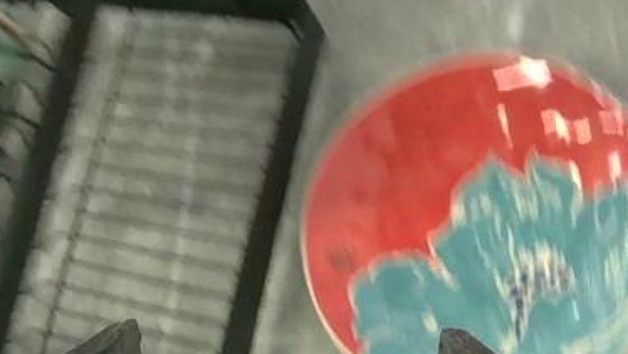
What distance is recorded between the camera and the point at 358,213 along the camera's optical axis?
18.17 inches

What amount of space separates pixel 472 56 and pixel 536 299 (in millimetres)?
154

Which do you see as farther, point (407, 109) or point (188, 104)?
point (188, 104)

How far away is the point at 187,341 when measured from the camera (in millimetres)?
492

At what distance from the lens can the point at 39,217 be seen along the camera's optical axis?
26.7cm

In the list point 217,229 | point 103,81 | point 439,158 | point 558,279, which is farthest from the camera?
point 103,81

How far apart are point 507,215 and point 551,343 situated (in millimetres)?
80

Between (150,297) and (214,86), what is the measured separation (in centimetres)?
16.0

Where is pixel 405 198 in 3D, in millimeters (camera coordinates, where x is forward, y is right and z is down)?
(460, 58, 14)

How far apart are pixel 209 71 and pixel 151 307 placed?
0.177m

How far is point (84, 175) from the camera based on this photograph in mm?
554

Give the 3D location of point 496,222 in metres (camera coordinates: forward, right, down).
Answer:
(0.442, 0.110, 0.028)

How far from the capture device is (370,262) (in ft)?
1.490

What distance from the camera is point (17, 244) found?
0.261 meters

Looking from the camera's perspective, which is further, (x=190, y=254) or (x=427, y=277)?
(x=190, y=254)

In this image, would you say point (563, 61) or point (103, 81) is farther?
point (103, 81)

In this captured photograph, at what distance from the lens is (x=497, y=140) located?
45.3 cm

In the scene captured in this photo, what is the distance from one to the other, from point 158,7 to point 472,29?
21.9cm

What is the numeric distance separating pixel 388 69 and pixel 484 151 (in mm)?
92

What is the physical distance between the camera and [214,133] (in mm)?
530

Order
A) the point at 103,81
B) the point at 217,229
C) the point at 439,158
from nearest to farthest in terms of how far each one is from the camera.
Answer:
1. the point at 439,158
2. the point at 217,229
3. the point at 103,81

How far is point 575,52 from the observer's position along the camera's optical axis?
467 mm

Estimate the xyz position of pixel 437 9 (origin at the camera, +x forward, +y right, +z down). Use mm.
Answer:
(504, 83, -112)
